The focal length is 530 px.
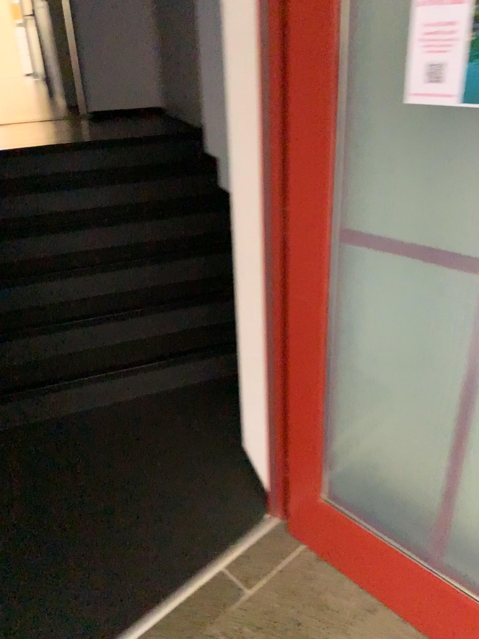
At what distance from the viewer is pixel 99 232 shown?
10.00ft

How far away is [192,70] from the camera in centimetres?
376

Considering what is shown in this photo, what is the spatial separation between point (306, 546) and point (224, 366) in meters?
1.07

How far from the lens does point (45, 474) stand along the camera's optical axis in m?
2.16

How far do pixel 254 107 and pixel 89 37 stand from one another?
3.35 metres

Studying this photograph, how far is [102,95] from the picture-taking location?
14.3 feet

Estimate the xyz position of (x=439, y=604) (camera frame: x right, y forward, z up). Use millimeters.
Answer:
(544, 1450, -790)

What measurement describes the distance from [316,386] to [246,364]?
0.52 meters

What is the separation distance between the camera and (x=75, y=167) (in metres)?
3.29

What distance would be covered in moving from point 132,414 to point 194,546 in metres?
0.83

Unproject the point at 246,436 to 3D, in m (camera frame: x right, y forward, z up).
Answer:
(0.03, 2.15, -0.50)

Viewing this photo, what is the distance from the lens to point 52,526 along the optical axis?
193 centimetres

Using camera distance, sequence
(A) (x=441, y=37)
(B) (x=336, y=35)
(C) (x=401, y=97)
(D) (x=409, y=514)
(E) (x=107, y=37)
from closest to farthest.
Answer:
(A) (x=441, y=37) → (B) (x=336, y=35) → (C) (x=401, y=97) → (D) (x=409, y=514) → (E) (x=107, y=37)

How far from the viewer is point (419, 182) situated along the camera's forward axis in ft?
4.45

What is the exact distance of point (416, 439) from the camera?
1.38 metres

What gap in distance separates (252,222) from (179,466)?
1.07 m

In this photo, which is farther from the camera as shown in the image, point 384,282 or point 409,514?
point 409,514

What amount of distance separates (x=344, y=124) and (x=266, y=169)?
29cm

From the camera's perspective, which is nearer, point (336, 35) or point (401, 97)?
point (336, 35)

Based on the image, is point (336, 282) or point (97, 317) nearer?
point (336, 282)

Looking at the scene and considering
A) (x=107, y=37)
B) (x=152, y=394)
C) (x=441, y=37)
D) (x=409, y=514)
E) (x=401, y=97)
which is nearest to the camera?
(x=441, y=37)

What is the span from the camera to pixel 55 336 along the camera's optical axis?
2.67m

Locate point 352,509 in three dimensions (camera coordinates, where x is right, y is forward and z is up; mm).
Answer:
(350, 1649, -606)
